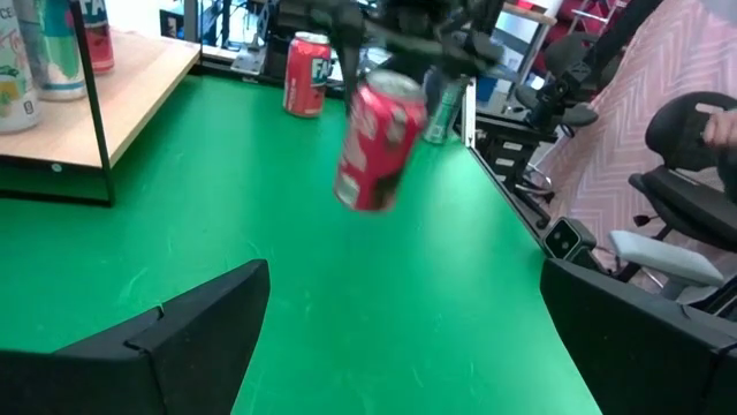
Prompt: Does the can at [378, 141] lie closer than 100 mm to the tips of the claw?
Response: No.

